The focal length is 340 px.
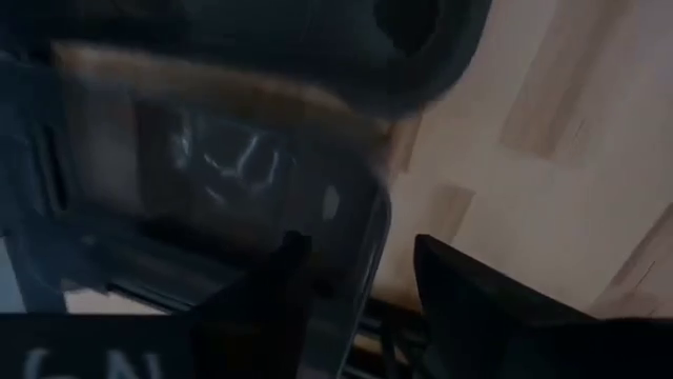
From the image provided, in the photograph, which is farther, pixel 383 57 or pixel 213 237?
pixel 213 237

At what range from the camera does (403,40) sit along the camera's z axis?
16.3 centimetres

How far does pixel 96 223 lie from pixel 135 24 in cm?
12.7

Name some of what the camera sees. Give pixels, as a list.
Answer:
- grey wall (362, 227)

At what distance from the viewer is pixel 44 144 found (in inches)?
7.80

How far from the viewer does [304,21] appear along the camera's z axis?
168mm

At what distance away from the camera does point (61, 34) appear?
0.594ft

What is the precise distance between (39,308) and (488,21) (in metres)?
0.34

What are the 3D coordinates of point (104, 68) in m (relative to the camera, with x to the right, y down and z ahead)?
(-0.133, -0.071, 0.192)

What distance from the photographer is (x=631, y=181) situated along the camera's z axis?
0.17 meters

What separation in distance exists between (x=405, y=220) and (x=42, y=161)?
22.0 cm

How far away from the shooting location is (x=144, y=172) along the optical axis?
0.688ft

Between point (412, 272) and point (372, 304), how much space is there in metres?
0.04

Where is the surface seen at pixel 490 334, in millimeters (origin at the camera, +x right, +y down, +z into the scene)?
(29, 27, 65)

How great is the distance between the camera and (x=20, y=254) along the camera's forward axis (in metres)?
0.22

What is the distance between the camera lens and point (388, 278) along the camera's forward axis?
0.23 metres

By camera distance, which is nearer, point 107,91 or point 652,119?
point 652,119
